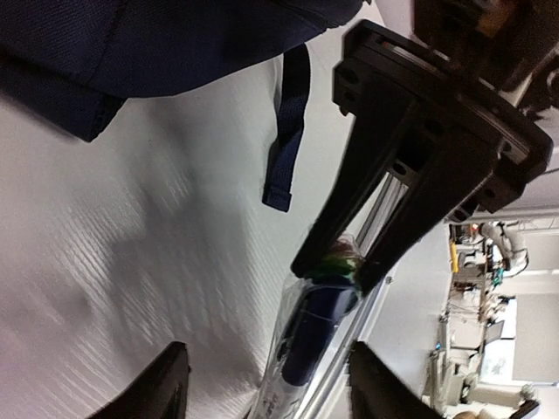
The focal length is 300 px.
Query: In the wrist image, what vertical offset does the dark bag strap @ <295, 85> have from the end effector's pointing axis? Measure in inches.
Result: 3.0 in up
Query: Say whether the arm needs to shift left or right to align with the dark bag strap @ <295, 85>.
Result: right
Query: Determine the axial distance between the fingertips and the dark bag strap @ <295, 85>. Measure in inches.
Result: 7.6 in
